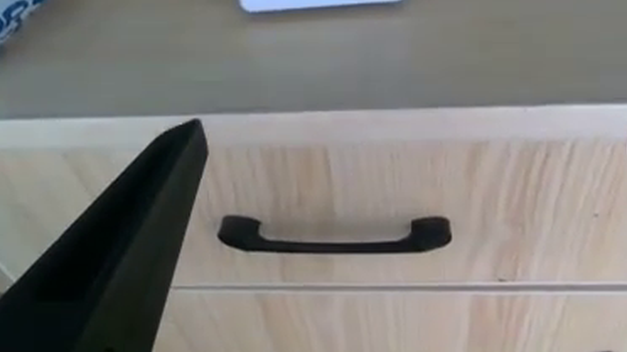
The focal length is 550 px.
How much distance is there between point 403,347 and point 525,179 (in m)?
0.199

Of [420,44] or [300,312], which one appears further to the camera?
[300,312]

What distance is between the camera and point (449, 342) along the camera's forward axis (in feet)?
1.342

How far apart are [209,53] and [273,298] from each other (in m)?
0.169

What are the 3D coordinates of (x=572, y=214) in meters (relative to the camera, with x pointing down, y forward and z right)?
(0.022, 0.293, 0.145)

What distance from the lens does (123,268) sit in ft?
0.279

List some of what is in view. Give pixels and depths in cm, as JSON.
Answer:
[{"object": "drawer", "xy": [519, 219], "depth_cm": 29.9}]

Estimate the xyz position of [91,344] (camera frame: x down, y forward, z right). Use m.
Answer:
(0.022, 0.075, -0.028)

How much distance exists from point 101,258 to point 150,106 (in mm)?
189

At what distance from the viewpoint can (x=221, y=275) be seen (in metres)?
0.353

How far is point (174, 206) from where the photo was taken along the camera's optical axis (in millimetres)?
106

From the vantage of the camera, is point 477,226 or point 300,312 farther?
point 300,312

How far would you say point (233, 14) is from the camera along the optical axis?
31.5 centimetres

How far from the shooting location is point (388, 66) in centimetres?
27.1

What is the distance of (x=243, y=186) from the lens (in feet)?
0.943

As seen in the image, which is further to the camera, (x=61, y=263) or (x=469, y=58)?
(x=469, y=58)

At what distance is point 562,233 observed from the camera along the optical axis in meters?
0.307

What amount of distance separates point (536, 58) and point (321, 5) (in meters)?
0.124
